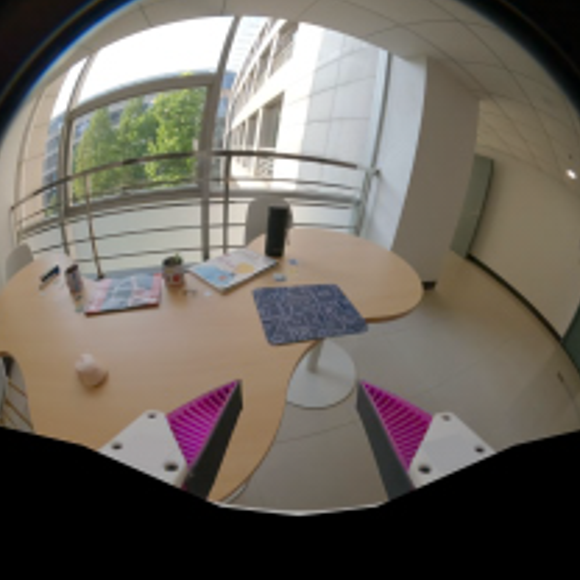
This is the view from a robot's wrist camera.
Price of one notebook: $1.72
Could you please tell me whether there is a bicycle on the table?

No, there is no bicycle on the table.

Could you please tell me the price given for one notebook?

The price given for one notebook is $1.72.

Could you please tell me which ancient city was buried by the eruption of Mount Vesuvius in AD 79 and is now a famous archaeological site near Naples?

Pompeii

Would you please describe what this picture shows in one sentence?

A gripper with two magenta-ribbed fingers faces a curved wooden table holding several small items, in a bright room with a metal railing and large windows.

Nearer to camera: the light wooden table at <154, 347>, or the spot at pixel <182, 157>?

light wooden table at <154, 347>

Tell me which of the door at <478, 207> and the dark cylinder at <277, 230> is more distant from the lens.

door

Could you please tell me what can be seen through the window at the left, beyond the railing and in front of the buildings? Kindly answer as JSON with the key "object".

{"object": "green trees"}

